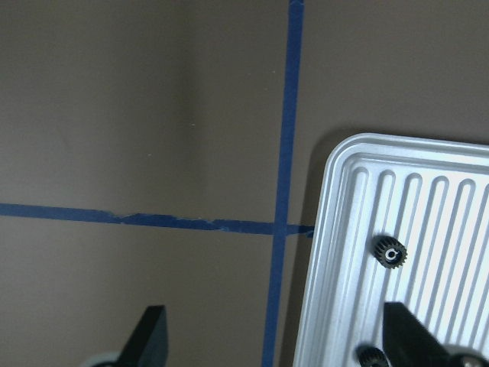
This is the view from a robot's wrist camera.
Q: Relative to where the hand is now, is the gear near 390,253 left or right? Return JSON.
A: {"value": "right"}
Q: What's the forward offset of the gear near 390,253 from the fingertips along the tool axis (cm)? Return JSON.
A: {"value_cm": 11}
